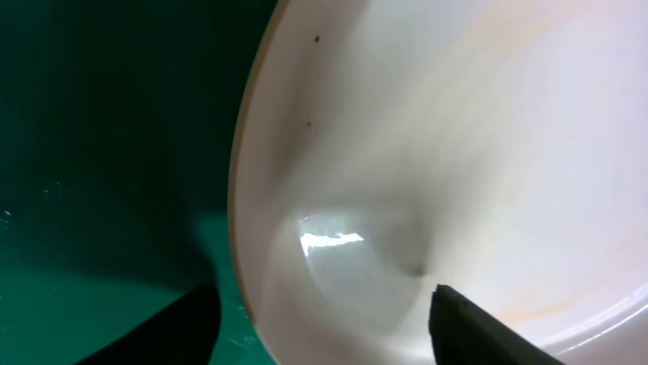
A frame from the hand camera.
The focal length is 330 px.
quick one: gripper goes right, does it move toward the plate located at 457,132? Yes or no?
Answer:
Yes.
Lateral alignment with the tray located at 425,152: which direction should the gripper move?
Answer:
Right.
